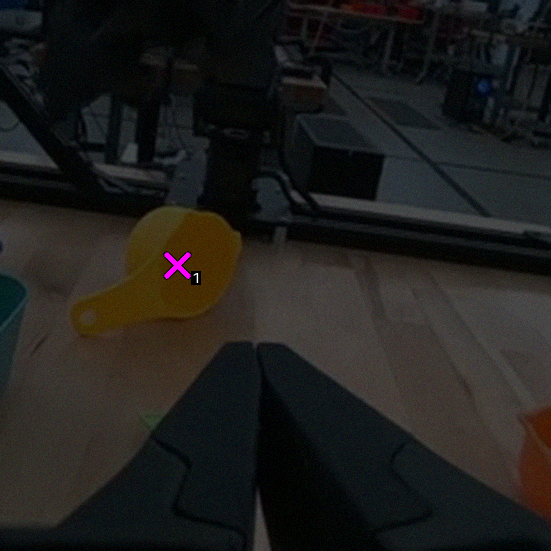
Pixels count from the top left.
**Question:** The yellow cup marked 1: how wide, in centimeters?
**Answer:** 7.1 cm

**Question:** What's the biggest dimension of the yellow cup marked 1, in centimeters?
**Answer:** 10.3 cm

